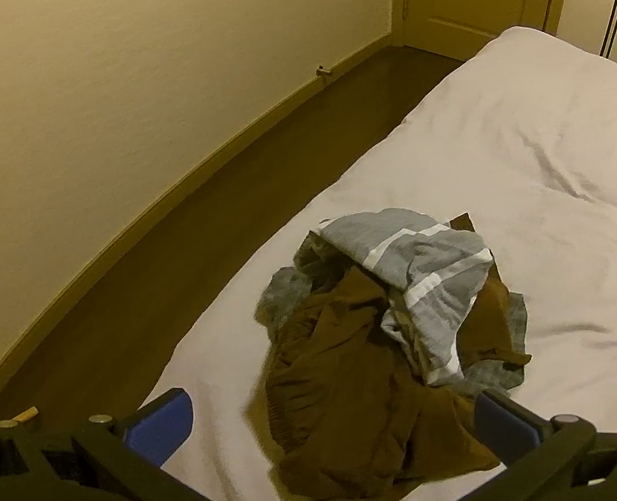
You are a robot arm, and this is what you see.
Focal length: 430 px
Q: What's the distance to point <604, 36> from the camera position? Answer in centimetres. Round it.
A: 141 cm
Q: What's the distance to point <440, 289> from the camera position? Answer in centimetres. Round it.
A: 40 cm
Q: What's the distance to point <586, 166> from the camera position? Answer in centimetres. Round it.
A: 63 cm
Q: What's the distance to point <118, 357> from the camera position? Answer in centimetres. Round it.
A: 112 cm
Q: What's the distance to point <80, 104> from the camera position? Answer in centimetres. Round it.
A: 95 cm
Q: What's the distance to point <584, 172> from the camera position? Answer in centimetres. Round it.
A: 63 cm
